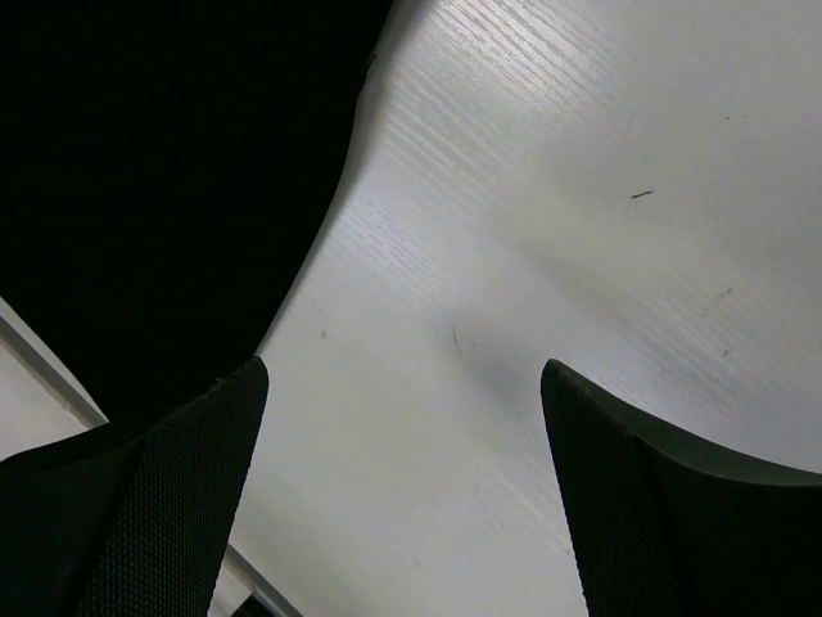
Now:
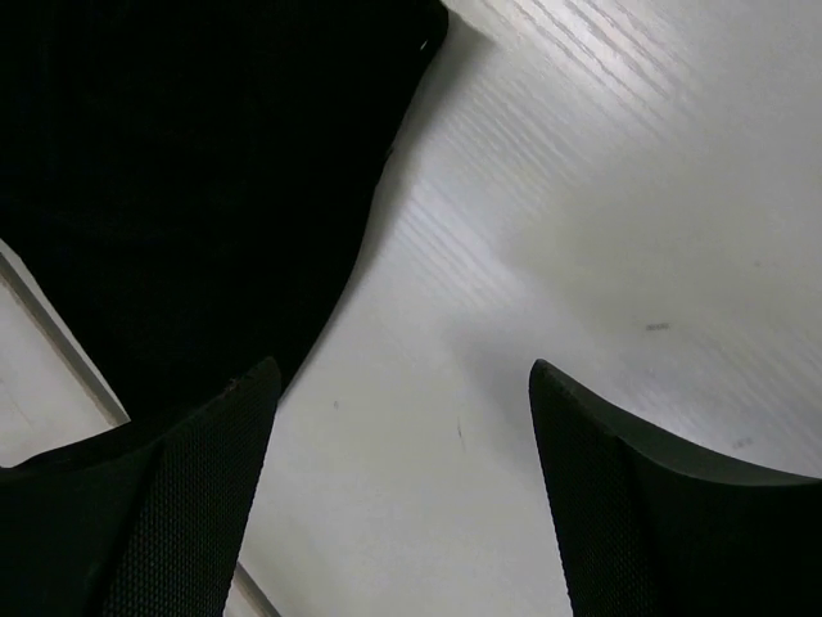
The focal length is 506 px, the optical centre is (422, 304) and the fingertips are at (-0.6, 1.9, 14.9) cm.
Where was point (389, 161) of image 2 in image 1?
[372, 68]
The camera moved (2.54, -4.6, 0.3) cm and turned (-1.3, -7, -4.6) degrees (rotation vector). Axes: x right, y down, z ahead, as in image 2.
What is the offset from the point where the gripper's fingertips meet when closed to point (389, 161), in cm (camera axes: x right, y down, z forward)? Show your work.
Match in image 1: (372, 68)
Lens distortion: small
With the camera's turn undone = (372, 68) rotated by (1.3, 7, 4.6) degrees = (453, 54)
Shift in y = 54 - 161 = -107 px
Pixels from centre = 54 - 304 = -250 px
Depth = (focal length * move down - pixels from centre * move ahead) / shift = (506 * (-4.6) - (-250) * 0.3) / (-107) = (-2327.6 - (-75)) / (-107) = -2252.6 / (-107) = 21.1 cm
Right of the camera = (x - centre x) * depth / focal length = (389 - 422) * 21.1 / 506 = -1.4 cm
Down from the camera = (y - centre y) * depth / focal length = (161 - 304) * 21.1 / 506 = -6.0 cm
Offset = (right, down, depth) - fingertips = (-1.4, -6.0, 21.1) - (-0.6, 1.9, 14.9) = (-0.8, -7.9, 6.2) cm
Between the fingers? no
